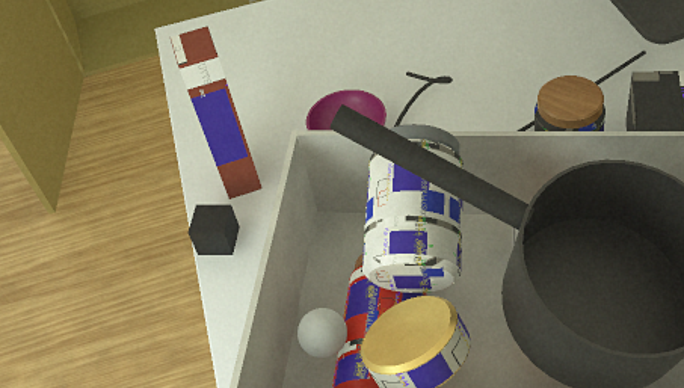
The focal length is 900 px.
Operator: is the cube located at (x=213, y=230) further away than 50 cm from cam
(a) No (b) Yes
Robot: (b) Yes
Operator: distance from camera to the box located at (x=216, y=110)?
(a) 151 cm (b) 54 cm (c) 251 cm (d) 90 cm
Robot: (d) 90 cm
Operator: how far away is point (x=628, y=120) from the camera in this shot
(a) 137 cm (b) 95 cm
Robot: (b) 95 cm
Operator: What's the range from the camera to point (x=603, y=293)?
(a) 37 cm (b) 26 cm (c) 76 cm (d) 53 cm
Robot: (c) 76 cm
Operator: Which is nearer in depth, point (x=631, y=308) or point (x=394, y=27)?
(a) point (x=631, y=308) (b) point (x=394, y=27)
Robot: (a) point (x=631, y=308)
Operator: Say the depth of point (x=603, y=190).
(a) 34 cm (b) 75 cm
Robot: (b) 75 cm
